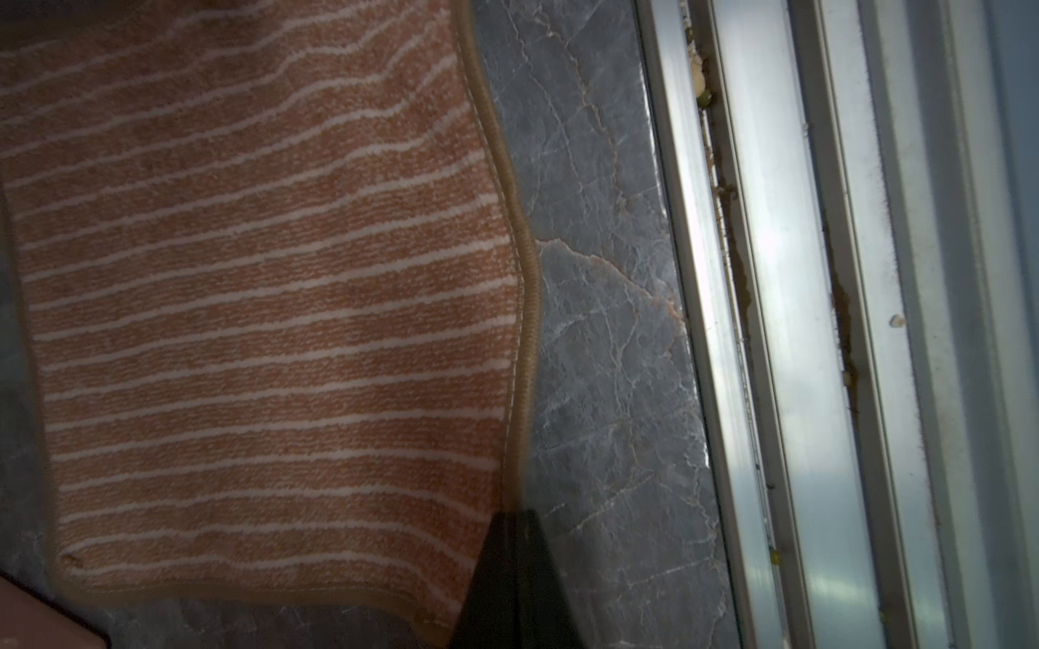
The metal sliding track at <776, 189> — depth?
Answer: The depth is 11.7 cm.
